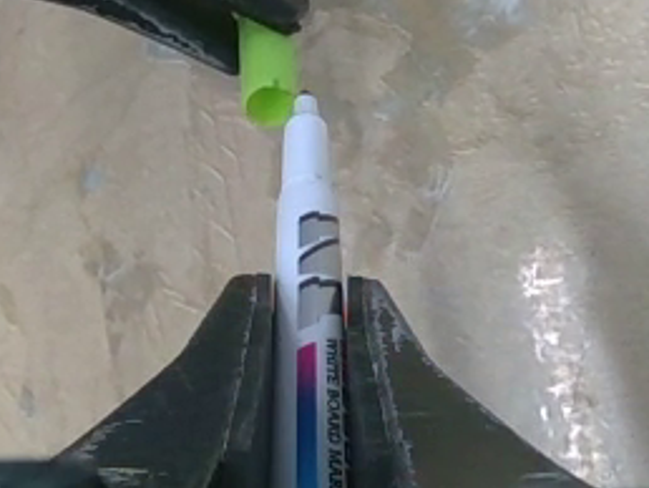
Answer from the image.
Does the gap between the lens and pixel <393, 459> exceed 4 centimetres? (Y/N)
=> Y.
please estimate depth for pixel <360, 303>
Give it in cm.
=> 12.9 centimetres.
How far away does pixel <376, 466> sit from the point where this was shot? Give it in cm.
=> 8.4 centimetres.
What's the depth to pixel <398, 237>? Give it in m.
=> 0.237 metres.
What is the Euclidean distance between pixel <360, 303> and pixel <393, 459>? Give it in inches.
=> 1.9 inches.
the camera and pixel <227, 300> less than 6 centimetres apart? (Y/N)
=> N.
